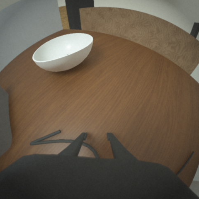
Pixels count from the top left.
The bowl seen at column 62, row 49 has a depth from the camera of 25 cm.
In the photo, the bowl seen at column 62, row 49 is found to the left of the gripper.
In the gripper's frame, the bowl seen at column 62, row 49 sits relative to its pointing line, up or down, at 23 cm up.
